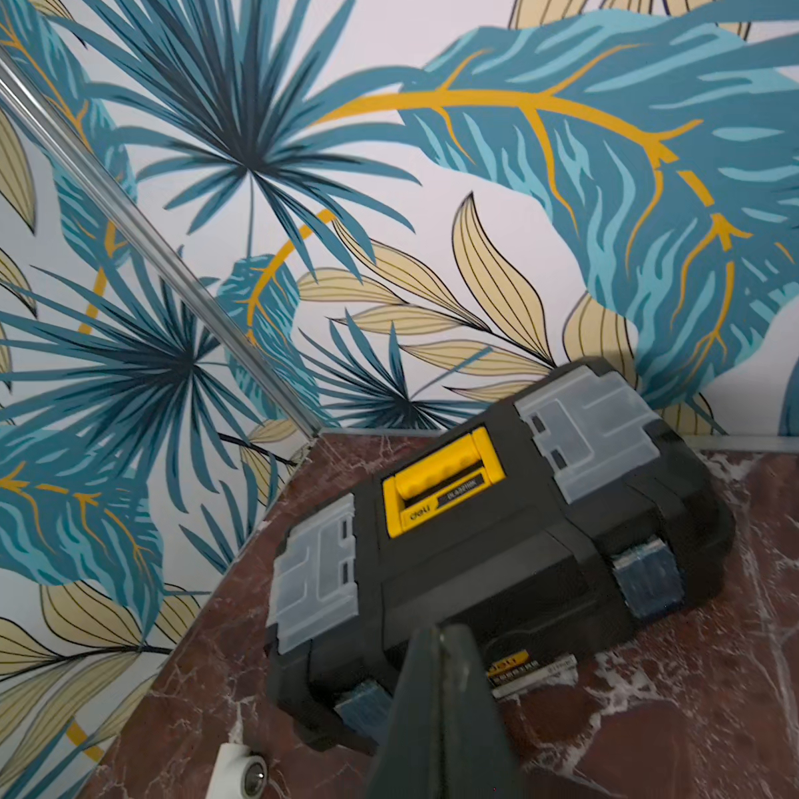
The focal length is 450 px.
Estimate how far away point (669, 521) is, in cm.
33.0
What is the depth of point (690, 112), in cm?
35.8
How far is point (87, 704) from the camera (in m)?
0.69
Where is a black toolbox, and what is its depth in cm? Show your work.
Location: (550, 528)
Opposite edges: (269, 666), (693, 454)
Span in the image = √((693 - 269)² + (666 - 454)²) = 474 px
Physical span ≈ 38.4 cm
Distance = focal length · physical span / span in the image = 450 · 38.4 / 474 = 36.5 cm
